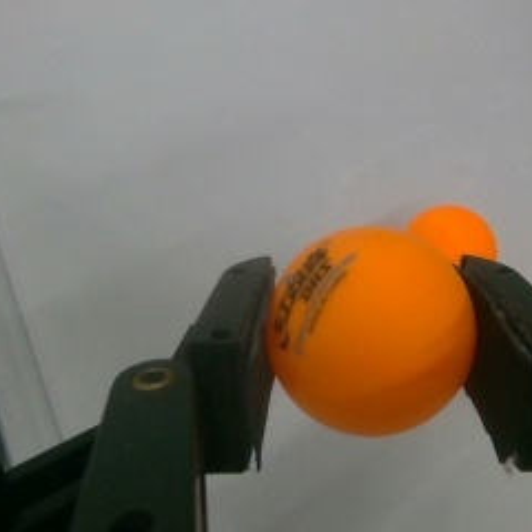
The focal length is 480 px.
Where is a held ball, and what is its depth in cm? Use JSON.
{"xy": [371, 329], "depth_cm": 7.6}
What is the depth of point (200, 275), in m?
0.19
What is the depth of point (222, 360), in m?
0.07
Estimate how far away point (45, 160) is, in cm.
20.5
